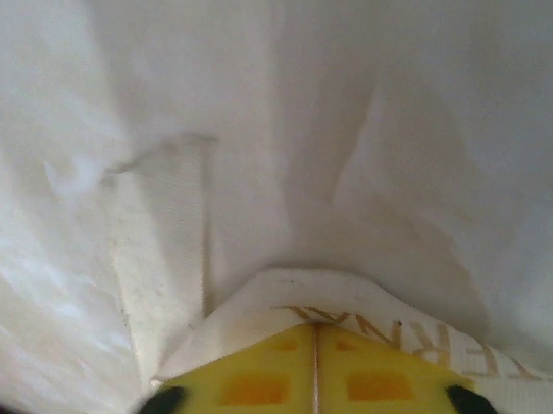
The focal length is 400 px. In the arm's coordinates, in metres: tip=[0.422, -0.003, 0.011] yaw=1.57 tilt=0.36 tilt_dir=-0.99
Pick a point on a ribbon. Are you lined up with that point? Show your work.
Ribbon: pixel (324, 296)
Spot straight below the gripper: (319, 337)
Gap right in the picture ≈ 0.001 m
Gap up in the picture ≈ 0.018 m
Picture right, in the arm's axes = (cos(yaw), sin(yaw)) = (cos(1.57), sin(1.57)) = (0.001, 1.000)
Picture up, in the arm's axes = (-sin(yaw), cos(yaw)) = (-1.000, 0.001)
Move = gap right × picture right + gap up × picture up = 0.001 × (0.001, 1.000) + 0.018 × (-1.000, 0.001) = (-0.018, 0.001) m
New position = tip + move = (0.422, -0.003) + (-0.018, 0.001) = (0.404, -0.002) m
Distance to move = √((-0.018)² + 0.001²) = 0.018 m
Lined up (within 0.02 m)? 0.018 < 0.02, so yes
